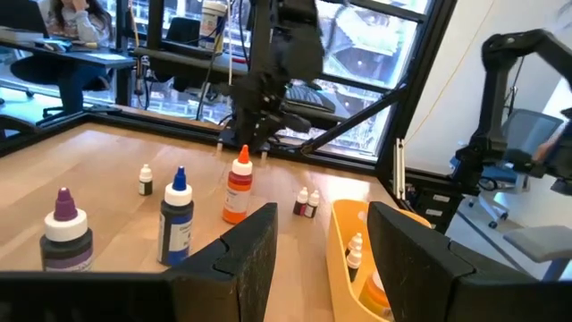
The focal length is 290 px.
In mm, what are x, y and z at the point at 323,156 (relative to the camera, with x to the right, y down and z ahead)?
(95, -21, 779)

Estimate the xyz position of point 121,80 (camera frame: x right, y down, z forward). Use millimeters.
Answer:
(-1270, -637, 2178)

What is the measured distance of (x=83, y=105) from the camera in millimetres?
2311

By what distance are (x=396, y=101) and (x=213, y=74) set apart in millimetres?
621

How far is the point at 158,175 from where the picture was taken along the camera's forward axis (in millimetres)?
523

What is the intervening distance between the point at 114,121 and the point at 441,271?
77.9 centimetres

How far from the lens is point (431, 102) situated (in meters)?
3.055

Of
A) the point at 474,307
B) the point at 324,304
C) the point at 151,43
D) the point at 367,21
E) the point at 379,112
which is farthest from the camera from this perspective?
the point at 367,21

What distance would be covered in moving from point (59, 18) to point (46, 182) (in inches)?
97.09

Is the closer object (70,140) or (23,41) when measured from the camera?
(70,140)

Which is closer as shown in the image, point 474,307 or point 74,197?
point 474,307

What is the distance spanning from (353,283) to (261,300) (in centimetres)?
34.1

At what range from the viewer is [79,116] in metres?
0.656

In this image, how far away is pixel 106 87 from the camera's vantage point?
7.849ft

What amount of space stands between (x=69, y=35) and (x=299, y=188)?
2.437 m

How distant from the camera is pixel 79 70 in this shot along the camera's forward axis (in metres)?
2.062

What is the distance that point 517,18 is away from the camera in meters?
2.719

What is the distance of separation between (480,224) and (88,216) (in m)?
2.929

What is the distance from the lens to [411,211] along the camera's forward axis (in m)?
0.627

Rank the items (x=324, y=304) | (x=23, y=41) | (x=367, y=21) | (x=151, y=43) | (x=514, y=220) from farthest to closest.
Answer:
(x=367, y=21), (x=514, y=220), (x=23, y=41), (x=151, y=43), (x=324, y=304)

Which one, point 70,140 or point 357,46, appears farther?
point 357,46

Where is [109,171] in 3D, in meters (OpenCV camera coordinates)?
(-0.312, 0.013, 0.501)

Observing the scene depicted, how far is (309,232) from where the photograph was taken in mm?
468
